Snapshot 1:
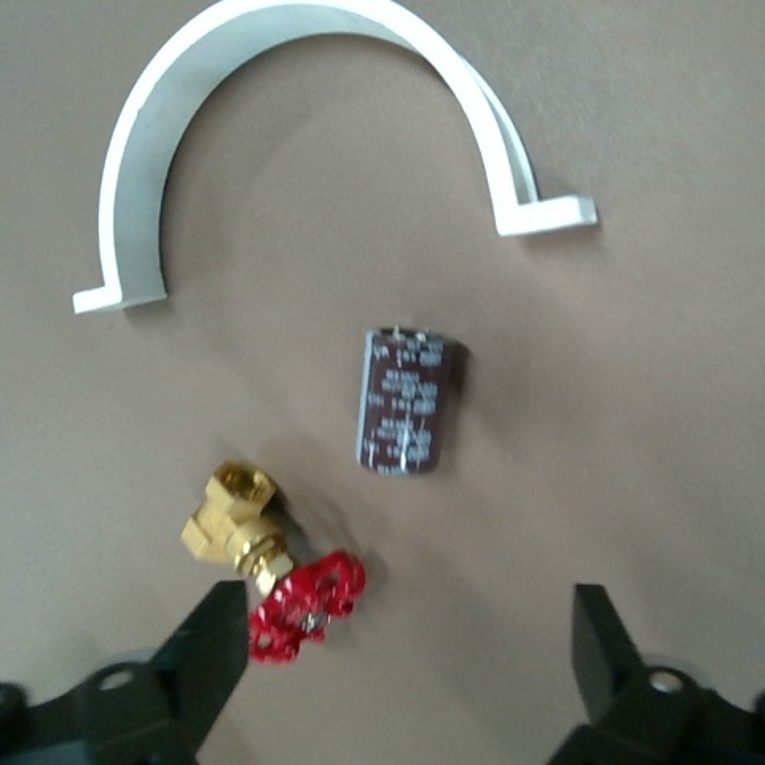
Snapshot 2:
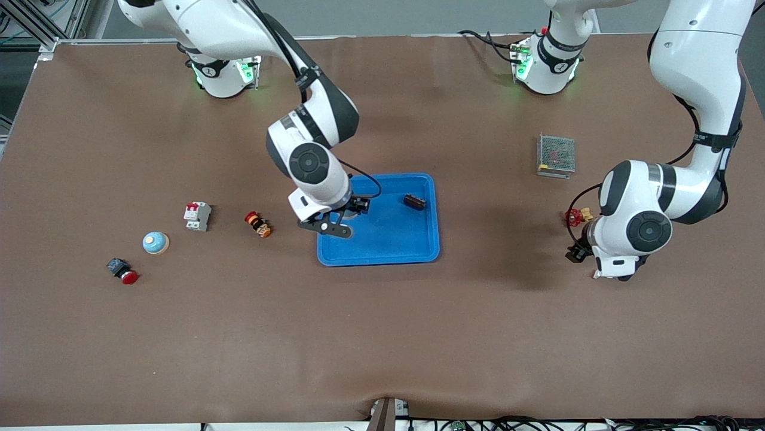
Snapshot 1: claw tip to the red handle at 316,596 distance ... 0.06 m
